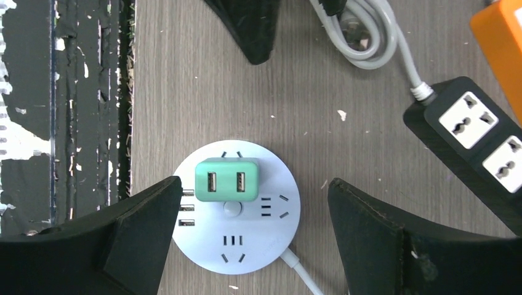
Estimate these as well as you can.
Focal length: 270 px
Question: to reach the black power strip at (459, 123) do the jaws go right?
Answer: Yes.

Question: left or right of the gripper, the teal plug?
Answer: Left!

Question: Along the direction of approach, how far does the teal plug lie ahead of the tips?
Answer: That'd be 1.2 centimetres.

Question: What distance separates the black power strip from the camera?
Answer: About 20.9 centimetres.

